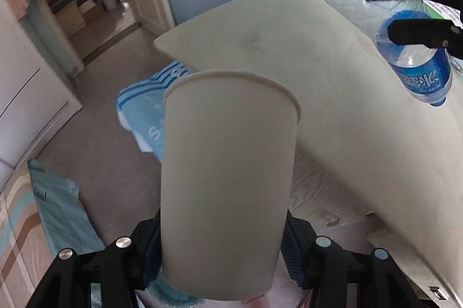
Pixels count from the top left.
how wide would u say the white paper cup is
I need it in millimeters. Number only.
56

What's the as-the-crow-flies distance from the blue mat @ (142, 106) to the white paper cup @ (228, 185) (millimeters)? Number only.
683

